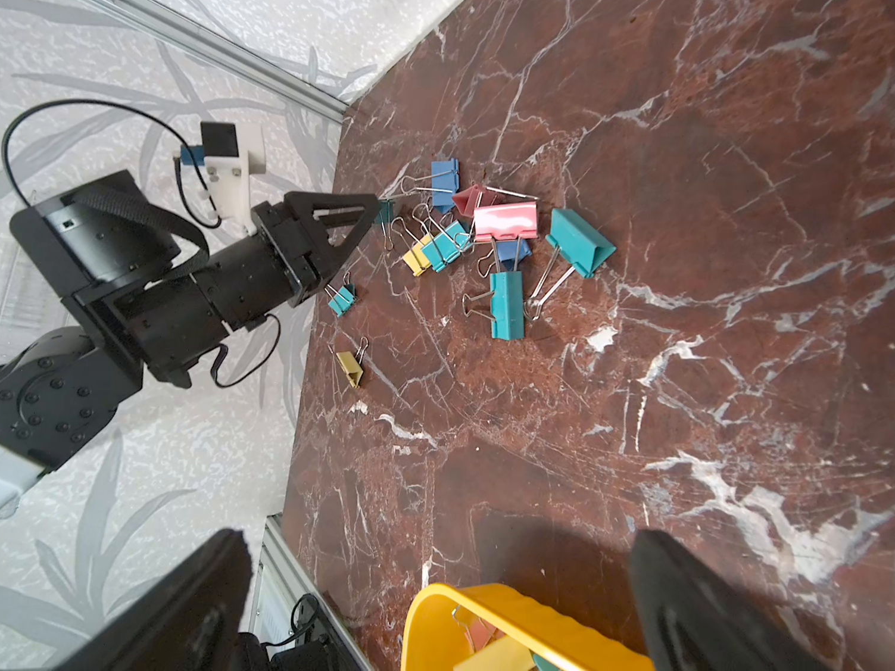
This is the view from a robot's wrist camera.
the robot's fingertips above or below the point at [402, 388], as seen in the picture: below
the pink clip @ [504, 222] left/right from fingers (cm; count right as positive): 5.2
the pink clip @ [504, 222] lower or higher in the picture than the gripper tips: higher
